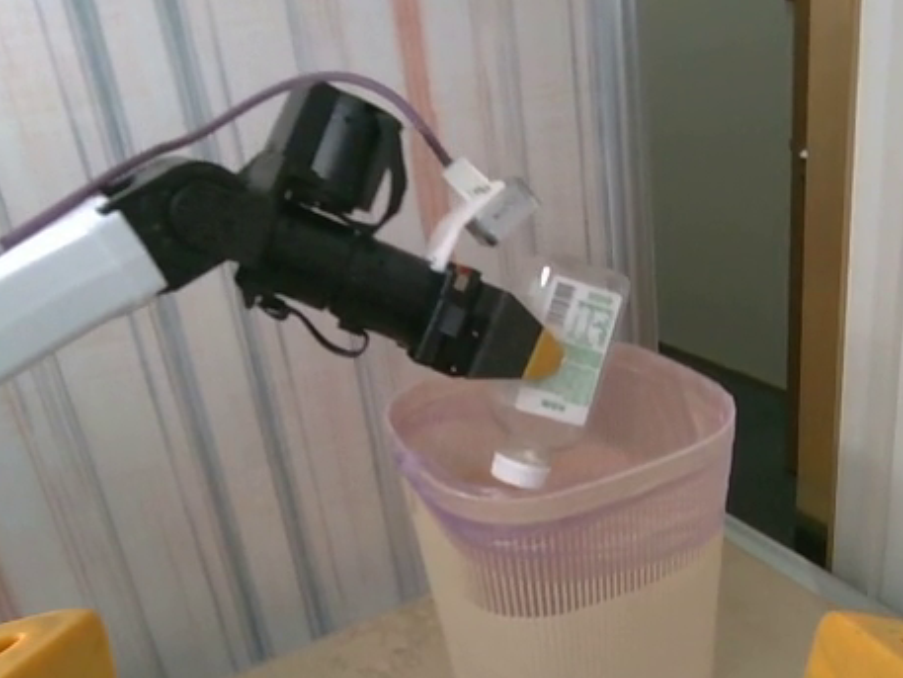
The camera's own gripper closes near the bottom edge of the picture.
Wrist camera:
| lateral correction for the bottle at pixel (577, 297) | Right. |
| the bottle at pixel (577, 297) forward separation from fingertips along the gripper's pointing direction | 41.4 cm. |
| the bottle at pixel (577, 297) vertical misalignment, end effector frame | Down by 11.9 cm. |
